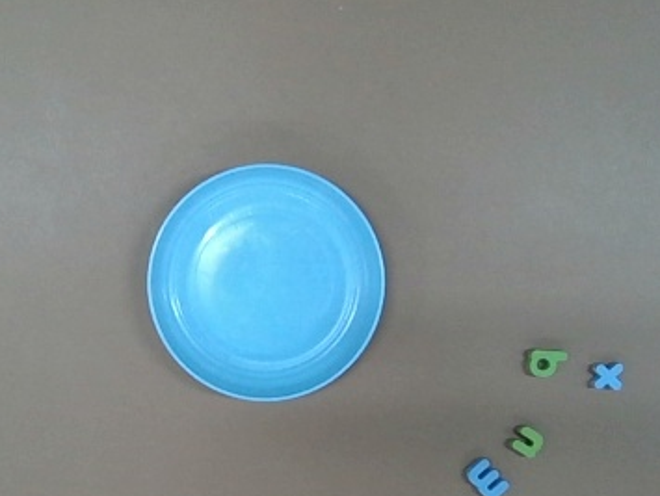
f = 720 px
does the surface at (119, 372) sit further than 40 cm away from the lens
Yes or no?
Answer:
Yes
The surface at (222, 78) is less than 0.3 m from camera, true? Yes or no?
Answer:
No
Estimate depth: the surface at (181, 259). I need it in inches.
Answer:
Depth: 24.0 in.
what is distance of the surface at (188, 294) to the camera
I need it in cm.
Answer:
61.3 cm.
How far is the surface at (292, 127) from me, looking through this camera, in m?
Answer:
0.632 m.
